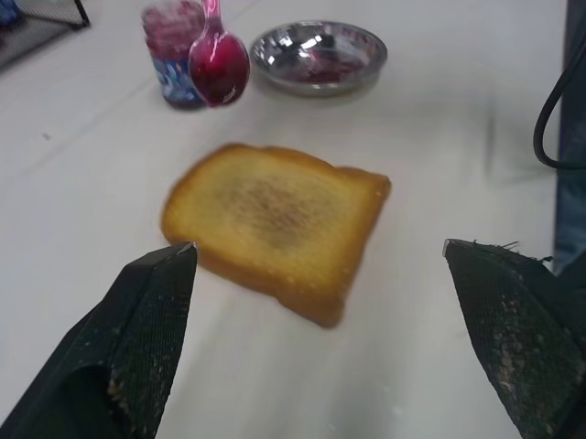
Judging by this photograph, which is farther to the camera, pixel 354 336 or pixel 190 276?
pixel 354 336

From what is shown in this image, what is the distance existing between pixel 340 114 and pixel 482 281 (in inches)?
10.92

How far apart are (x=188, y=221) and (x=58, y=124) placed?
0.674ft

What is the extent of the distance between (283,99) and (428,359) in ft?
0.869

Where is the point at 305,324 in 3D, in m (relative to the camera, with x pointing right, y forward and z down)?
(0.009, 0.209, 0.055)

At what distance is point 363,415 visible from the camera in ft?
0.587

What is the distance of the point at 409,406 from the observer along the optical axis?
181 mm

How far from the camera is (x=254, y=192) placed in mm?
250

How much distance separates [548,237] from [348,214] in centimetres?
13.7

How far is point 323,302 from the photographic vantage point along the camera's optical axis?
0.198m

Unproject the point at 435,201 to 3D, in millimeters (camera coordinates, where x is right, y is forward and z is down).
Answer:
(106, 265, -19)

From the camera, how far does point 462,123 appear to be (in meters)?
0.320

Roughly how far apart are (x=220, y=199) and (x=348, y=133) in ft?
0.447

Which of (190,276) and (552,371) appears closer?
(552,371)

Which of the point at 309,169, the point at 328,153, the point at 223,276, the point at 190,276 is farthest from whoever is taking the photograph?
the point at 328,153

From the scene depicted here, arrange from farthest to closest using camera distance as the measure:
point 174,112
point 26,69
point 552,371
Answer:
point 26,69
point 174,112
point 552,371

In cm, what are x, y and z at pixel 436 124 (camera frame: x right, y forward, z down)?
(13.0, 32.0, -9.2)

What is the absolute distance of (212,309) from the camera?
0.711 ft

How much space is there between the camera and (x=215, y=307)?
21.8 cm

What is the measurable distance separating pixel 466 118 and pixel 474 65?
101mm

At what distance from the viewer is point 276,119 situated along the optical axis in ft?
1.094

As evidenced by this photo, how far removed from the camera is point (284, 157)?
269mm

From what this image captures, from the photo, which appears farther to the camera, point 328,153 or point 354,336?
point 328,153
